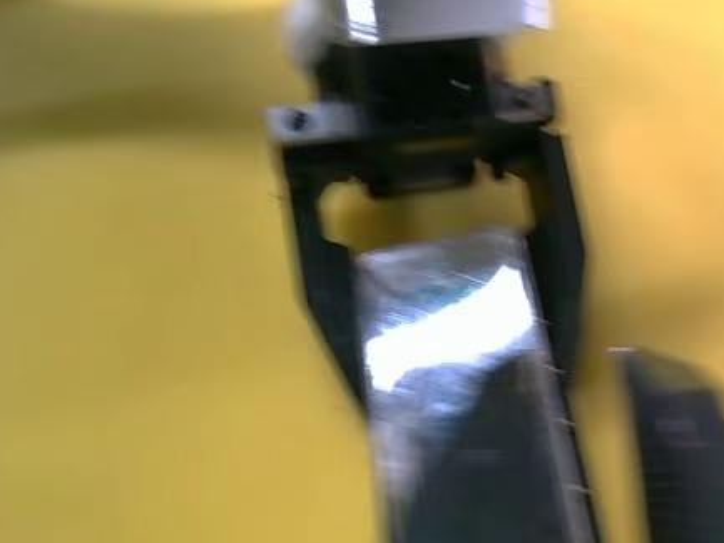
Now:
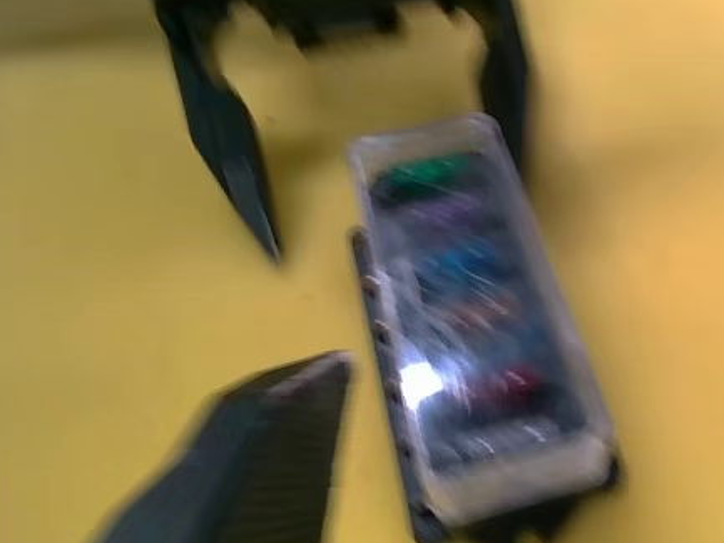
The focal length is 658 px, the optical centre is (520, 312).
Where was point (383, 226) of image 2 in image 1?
moved
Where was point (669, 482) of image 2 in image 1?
out of view
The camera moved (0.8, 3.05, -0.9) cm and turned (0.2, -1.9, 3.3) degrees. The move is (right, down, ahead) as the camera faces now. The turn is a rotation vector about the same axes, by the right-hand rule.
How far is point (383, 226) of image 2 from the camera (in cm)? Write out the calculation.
Same point in image 1: it moved, so can't triangulate
Depth ≈ 15.6 cm
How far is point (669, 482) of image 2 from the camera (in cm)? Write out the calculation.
Same point in image 1: out of view, so can't triangulate
Depth ≈ 15.5 cm
